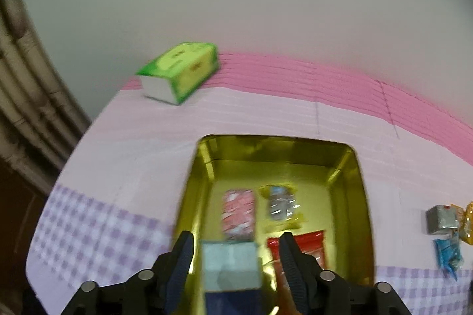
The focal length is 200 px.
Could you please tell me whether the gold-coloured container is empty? No, it isn't empty.
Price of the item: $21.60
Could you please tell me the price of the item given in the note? $21.60
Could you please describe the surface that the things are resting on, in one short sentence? They are on a table covered with a pink, white and purple checked cloth.
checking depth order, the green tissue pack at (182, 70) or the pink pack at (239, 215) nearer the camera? It looks like the pink pack is nearer.
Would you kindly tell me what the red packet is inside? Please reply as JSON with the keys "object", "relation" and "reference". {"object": "red packet", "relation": "in", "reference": "gold-coloured tray"}
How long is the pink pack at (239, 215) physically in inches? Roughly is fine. around 2 in
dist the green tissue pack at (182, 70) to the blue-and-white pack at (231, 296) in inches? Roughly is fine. Approximately 13 in.
